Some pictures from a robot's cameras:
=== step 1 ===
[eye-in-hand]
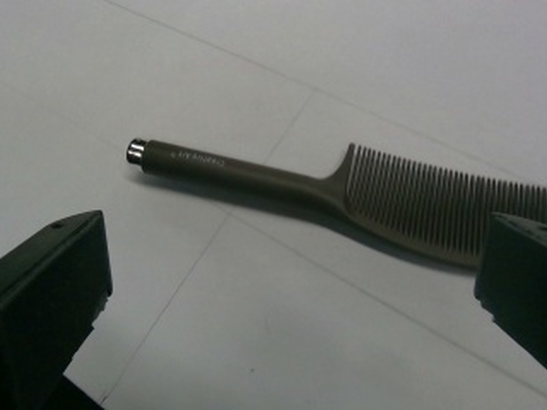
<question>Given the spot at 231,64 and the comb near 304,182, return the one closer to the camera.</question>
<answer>the comb near 304,182</answer>
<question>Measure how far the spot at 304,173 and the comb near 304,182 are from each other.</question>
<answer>1.7 cm</answer>
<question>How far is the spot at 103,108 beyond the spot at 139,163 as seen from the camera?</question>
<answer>3.5 cm</answer>
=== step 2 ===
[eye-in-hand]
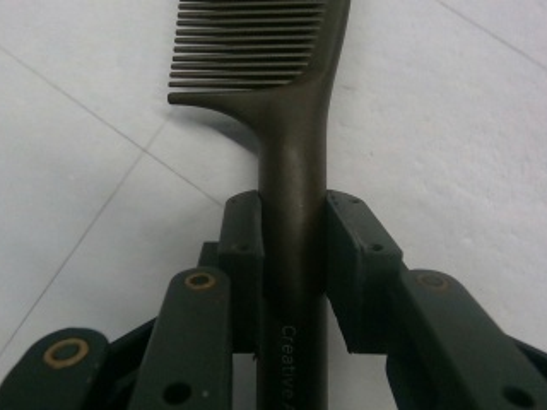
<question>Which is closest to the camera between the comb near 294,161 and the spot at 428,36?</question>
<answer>the comb near 294,161</answer>
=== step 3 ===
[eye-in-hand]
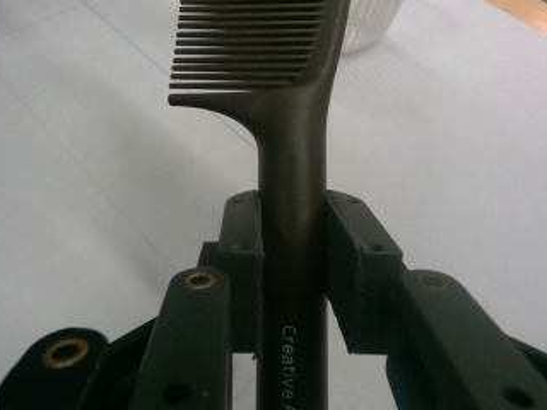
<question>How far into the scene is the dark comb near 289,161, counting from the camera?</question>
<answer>8.8 cm</answer>
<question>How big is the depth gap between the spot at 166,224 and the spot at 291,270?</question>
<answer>12.3 cm</answer>
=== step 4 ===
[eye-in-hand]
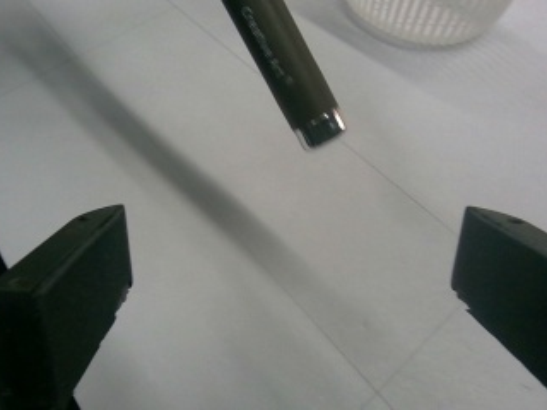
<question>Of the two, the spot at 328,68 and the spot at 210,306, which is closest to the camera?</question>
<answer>the spot at 210,306</answer>
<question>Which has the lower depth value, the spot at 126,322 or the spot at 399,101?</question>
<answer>the spot at 126,322</answer>
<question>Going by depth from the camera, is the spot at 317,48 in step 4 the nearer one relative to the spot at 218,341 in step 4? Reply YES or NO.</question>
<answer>NO</answer>
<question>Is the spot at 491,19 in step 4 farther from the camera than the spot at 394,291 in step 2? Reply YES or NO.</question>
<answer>YES</answer>
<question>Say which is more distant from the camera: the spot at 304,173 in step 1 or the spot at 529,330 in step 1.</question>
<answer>the spot at 304,173 in step 1</answer>
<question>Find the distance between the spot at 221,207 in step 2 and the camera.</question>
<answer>11.5 cm</answer>
